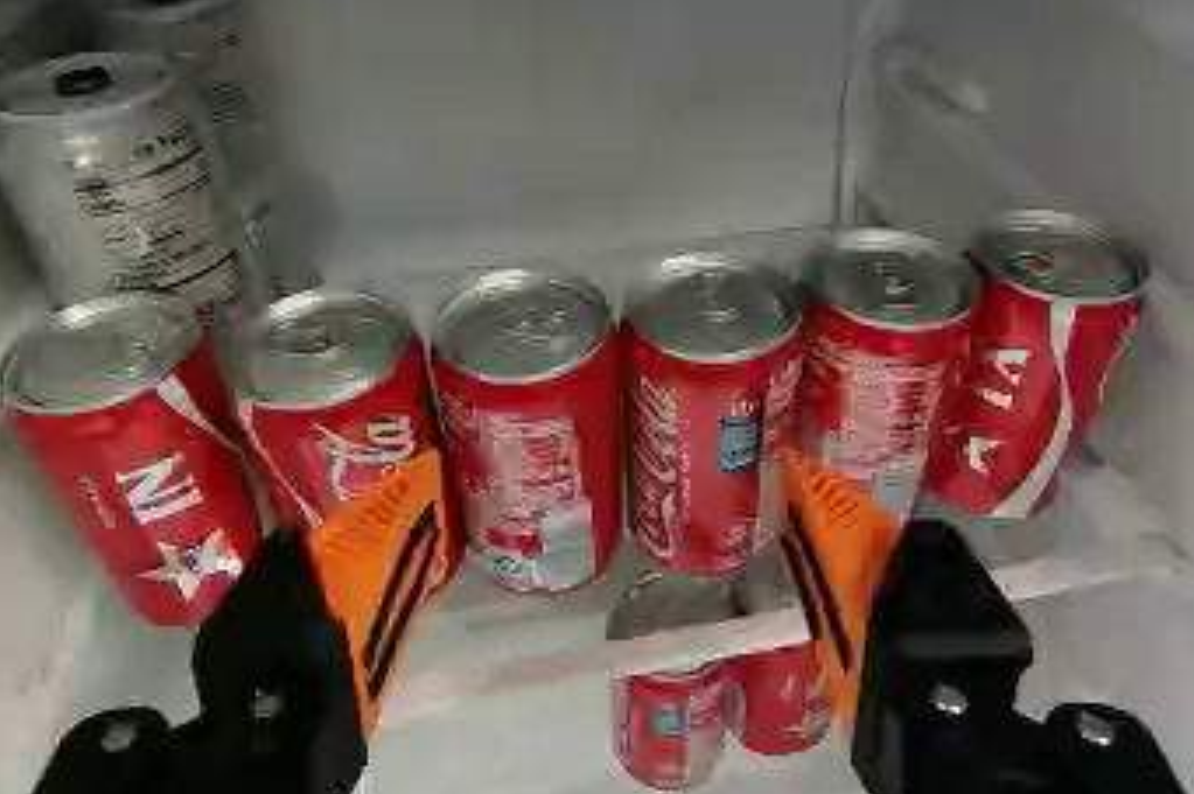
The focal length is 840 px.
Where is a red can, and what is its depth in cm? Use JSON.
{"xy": [530, 431], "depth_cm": 24.0}
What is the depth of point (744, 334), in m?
0.24
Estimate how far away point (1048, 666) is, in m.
0.38
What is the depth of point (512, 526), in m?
0.26
